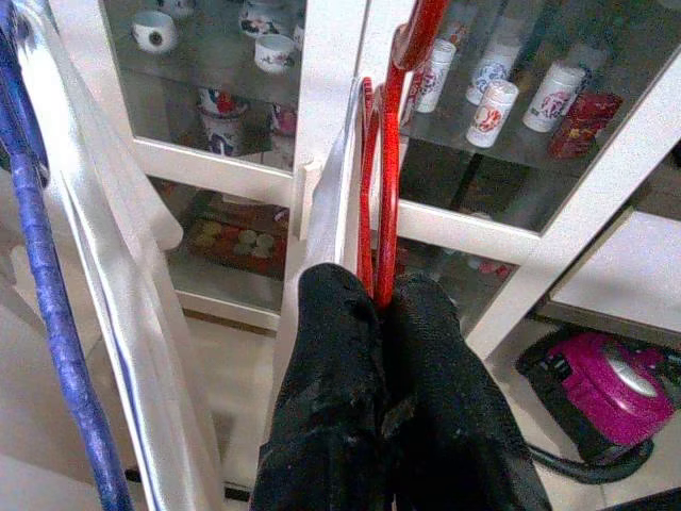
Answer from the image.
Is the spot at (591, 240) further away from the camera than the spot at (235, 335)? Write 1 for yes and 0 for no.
0
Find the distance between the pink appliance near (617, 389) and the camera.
83.3 centimetres
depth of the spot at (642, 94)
46.4 centimetres
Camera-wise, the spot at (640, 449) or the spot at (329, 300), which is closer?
The spot at (329, 300)
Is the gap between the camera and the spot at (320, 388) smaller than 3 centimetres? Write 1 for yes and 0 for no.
0
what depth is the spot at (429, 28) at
6.6 centimetres
